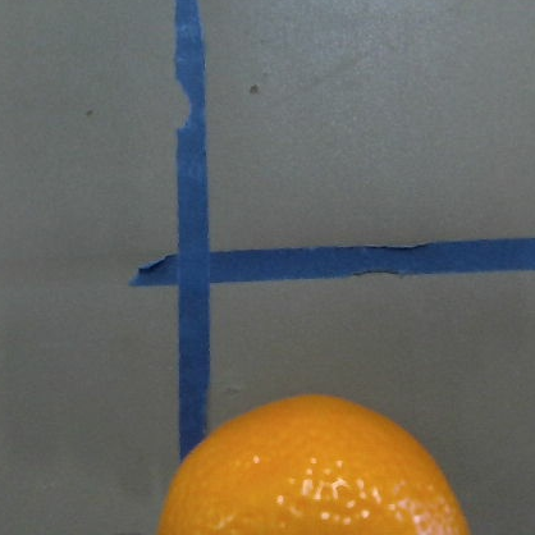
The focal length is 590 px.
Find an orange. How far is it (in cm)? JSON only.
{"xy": [306, 465], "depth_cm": 13.0}
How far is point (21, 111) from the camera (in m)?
0.20
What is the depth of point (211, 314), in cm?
18.4
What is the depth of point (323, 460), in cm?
13.0
